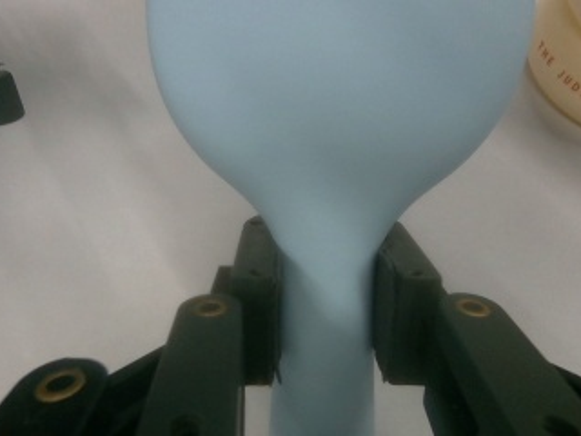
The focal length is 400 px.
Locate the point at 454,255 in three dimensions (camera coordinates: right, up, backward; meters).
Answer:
(0.067, -0.015, -0.161)

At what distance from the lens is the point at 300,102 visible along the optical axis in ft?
0.21

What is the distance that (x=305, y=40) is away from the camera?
0.06 metres

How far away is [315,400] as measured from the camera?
0.08 m

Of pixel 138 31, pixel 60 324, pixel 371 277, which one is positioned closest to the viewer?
pixel 371 277

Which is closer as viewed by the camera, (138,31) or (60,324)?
(60,324)

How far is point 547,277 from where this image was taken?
15.5 centimetres

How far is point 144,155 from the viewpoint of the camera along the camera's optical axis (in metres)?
0.20

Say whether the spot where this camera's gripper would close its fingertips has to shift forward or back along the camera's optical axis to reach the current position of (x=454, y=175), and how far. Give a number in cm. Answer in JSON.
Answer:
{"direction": "forward", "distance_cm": 6.3}

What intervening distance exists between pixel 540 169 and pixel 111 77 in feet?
0.72

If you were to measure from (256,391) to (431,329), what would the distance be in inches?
3.51

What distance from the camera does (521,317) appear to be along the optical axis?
150mm

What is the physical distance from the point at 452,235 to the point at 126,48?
203 millimetres

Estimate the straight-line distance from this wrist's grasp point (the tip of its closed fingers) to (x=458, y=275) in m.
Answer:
0.08

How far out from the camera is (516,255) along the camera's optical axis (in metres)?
0.16

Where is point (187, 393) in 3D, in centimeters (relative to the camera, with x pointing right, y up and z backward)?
(-1.3, -2.1, -4.8)

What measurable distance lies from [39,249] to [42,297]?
0.91 inches

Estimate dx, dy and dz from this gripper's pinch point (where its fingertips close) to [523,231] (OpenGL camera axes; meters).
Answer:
(0.089, 0.001, -0.050)

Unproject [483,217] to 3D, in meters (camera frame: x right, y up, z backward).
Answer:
(0.081, 0.000, -0.167)

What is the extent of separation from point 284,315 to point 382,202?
30mm

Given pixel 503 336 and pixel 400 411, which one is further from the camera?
pixel 400 411

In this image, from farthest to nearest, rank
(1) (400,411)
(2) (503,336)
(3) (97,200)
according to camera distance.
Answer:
(3) (97,200)
(1) (400,411)
(2) (503,336)

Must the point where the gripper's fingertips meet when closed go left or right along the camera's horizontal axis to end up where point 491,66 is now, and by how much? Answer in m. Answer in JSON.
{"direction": "right", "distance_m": 0.027}

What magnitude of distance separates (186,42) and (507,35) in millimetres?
53

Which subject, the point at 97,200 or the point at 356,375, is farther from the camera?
the point at 97,200

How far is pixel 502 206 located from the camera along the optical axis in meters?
0.17

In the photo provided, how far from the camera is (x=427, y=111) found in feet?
0.22
